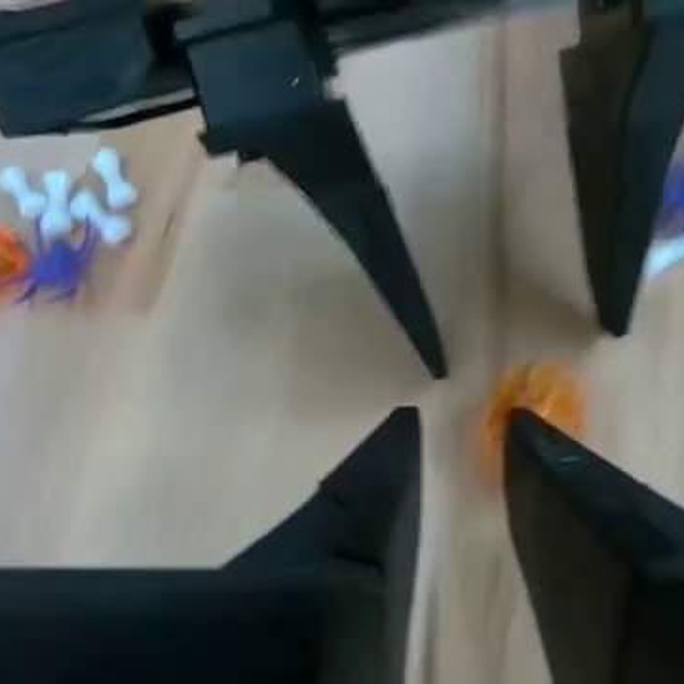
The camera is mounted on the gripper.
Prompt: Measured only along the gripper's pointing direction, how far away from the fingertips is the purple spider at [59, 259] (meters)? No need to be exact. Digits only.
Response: 0.09

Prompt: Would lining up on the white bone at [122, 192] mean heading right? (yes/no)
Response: No.

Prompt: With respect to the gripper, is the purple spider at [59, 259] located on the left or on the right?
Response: left

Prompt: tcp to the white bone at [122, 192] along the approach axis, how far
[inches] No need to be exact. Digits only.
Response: 4

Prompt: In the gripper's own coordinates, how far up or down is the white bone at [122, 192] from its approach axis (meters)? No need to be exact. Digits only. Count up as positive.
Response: 0.03

